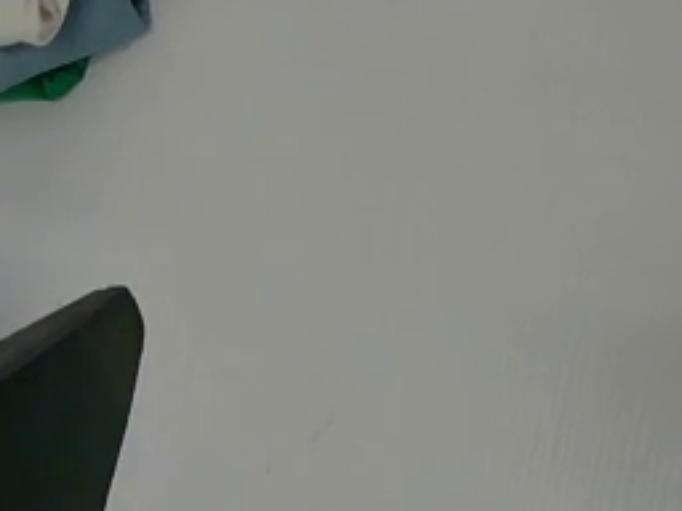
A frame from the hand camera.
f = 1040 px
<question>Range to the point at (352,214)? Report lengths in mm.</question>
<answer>594 millimetres</answer>
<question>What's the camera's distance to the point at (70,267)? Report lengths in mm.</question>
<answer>722 millimetres</answer>
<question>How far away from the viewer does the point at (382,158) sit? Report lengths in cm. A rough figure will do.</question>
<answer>59 centimetres</answer>
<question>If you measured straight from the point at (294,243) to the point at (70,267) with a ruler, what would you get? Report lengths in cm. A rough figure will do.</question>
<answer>19 centimetres</answer>
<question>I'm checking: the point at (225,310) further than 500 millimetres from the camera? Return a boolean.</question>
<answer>true</answer>
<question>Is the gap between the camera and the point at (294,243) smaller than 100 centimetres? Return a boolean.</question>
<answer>true</answer>
